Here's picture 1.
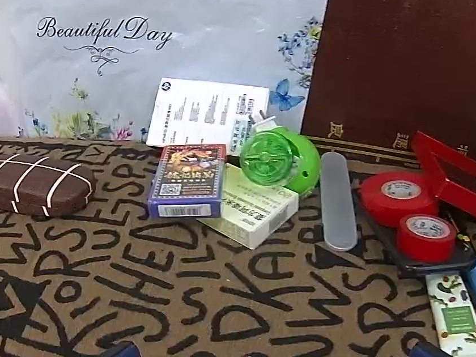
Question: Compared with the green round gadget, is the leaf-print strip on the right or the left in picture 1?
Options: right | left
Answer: right

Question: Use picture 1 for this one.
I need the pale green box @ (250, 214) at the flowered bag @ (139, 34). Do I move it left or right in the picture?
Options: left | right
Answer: left

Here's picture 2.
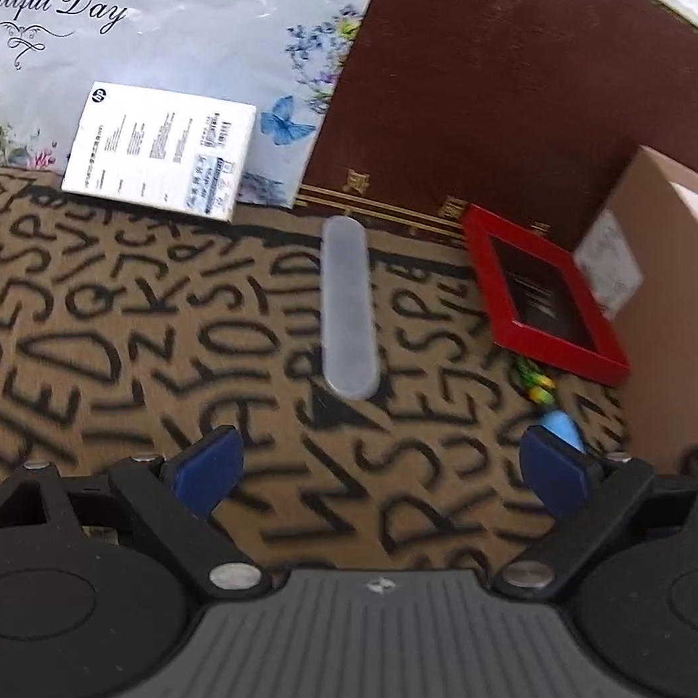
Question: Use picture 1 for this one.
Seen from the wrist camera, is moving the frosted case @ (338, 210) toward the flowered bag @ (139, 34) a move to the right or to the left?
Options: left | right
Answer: left

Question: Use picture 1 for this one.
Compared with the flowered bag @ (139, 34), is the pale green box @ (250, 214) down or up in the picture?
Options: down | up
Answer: down

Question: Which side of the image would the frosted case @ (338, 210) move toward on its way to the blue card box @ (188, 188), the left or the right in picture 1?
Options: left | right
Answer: left

